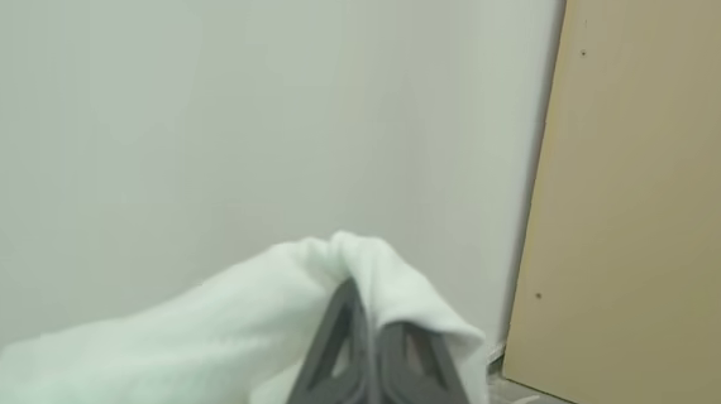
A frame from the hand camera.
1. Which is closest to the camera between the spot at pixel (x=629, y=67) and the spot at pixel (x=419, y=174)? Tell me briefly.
That's the spot at pixel (x=419, y=174).
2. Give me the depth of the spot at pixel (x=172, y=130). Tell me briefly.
Roughly 605 mm.
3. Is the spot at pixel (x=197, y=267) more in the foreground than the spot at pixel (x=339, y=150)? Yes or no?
Yes.
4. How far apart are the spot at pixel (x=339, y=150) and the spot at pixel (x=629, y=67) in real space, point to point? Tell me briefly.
That's roughly 670 mm.
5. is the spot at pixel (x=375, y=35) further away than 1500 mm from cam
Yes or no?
No.
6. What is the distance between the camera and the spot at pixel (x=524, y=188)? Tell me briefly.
It's 1330 mm away.
